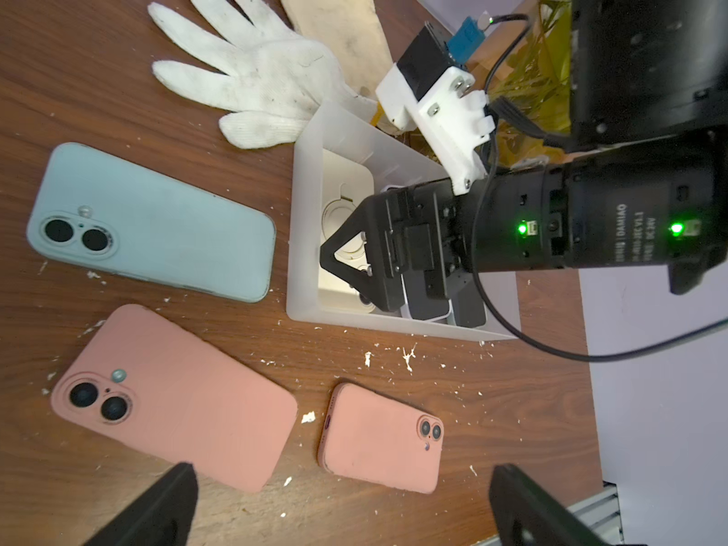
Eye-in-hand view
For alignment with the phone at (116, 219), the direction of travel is left.
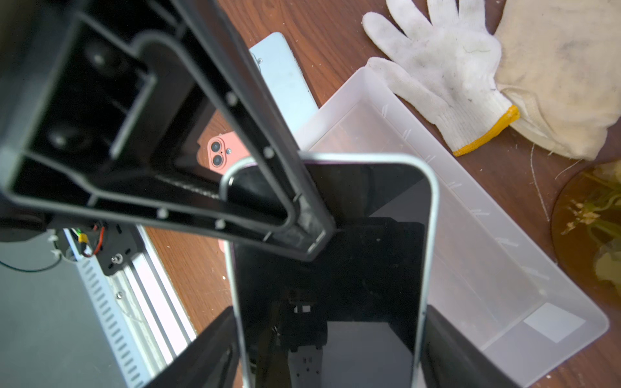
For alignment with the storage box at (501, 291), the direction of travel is right.
